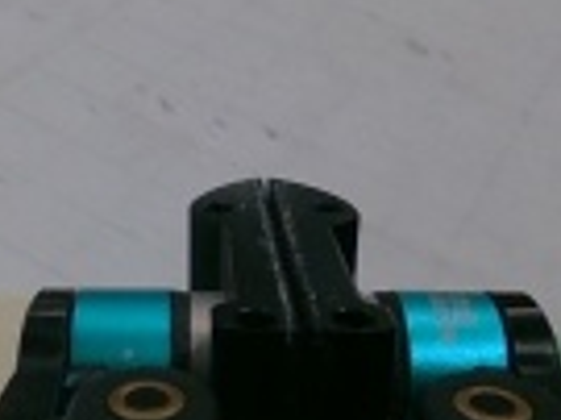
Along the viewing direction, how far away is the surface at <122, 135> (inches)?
I'd estimate 9.3 inches.
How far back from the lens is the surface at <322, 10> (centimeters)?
It's roughly 30.7 centimeters from the lens.
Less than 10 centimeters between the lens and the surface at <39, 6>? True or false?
False.
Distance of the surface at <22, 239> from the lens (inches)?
It's 7.9 inches away.
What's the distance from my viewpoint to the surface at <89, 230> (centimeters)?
Around 20.7 centimeters.
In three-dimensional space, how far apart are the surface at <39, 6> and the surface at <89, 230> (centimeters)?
The distance is about 10.1 centimeters.
